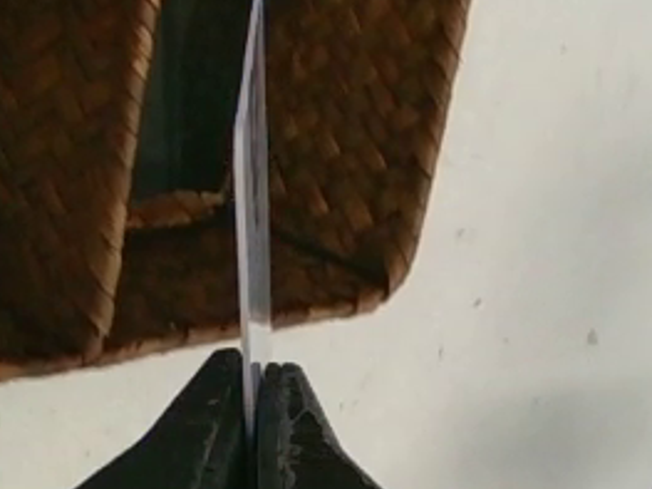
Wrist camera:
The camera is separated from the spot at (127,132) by 22.2cm.
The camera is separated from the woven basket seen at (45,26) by 24.0cm.
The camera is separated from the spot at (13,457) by 33.4cm.
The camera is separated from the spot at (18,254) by 25.3cm.
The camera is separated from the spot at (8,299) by 25.5cm.
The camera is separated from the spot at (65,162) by 23.7cm.
